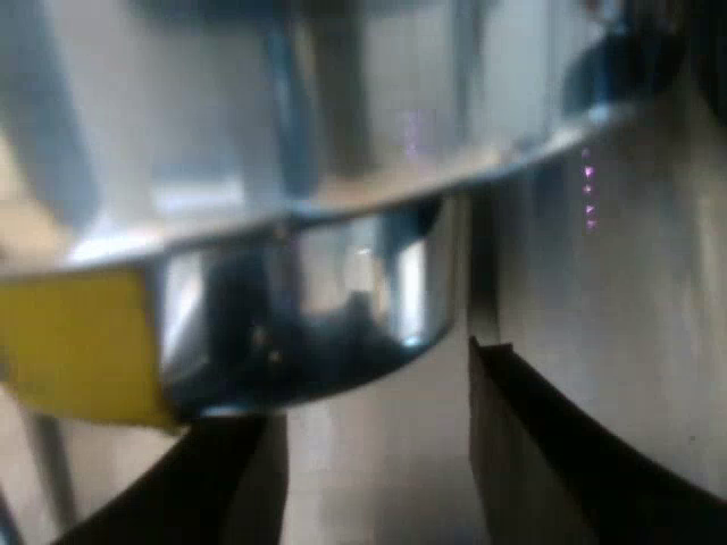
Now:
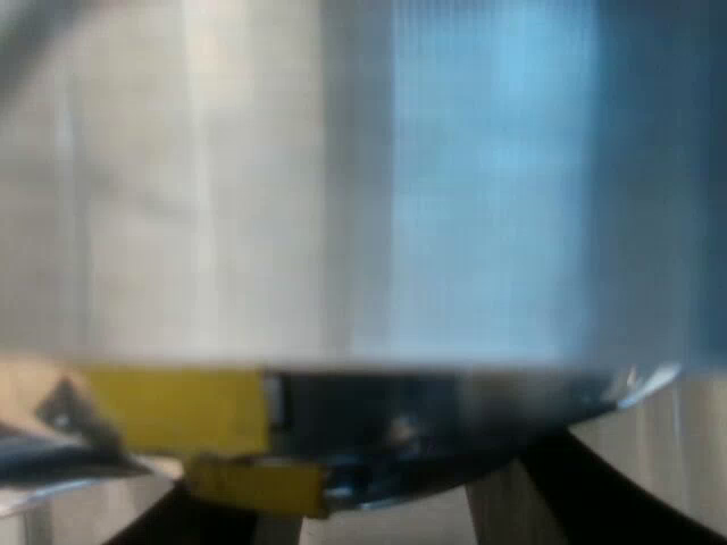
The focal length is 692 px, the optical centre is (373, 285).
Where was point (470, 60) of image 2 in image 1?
out of view
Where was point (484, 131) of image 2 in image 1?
out of view
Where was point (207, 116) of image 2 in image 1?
out of view
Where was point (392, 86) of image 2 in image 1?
out of view
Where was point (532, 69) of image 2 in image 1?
out of view
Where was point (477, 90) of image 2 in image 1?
out of view
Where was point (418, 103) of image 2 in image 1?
out of view
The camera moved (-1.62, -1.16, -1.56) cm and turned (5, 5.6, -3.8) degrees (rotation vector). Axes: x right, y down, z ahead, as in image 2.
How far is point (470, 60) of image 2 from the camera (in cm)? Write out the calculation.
Same point in image 1: out of view, so can't triangulate
Estimated depth ≈ 14.6 cm
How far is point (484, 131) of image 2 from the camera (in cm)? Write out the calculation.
Same point in image 1: out of view, so can't triangulate
Estimated depth ≈ 14.4 cm
